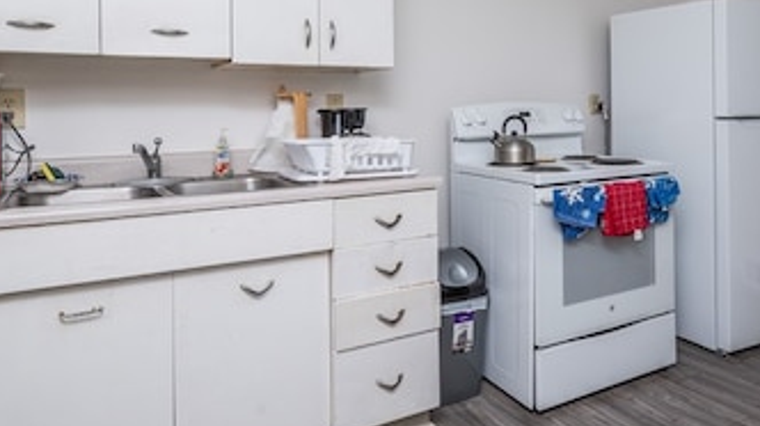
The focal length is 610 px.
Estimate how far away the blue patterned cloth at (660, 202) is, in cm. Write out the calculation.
Edges: (663, 175), (663, 223)
Actual span: about 20.7 cm
Span in the image = 223 - 175 = 48 px
Depth = focal length * actual span / span in the image = 610 * 20.7 / 48 = 263.1 cm
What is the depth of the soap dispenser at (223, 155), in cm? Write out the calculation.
Edges: (222, 128), (222, 177)
Actual span: about 19.3 cm
Span in the image = 177 - 128 = 49 px
Depth = focal length * actual span / span in the image = 610 * 19.3 / 49 = 240.3 cm
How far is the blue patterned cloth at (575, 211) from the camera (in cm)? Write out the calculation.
Edges: (578, 185), (577, 239)
Actual span: about 21.1 cm
Span in the image = sqrt((578 - 577)^2 + (239 - 185)^2) = 54 px
Depth = focal length * actual span / span in the image = 610 * 21.1 / 54 = 238.4 cm
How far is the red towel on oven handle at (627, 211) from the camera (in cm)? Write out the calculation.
Edges: (624, 180), (624, 237)
Actual span: about 23.4 cm
Span in the image = 237 - 180 = 57 px
Depth = focal length * actual span / span in the image = 610 * 23.4 / 57 = 250.4 cm
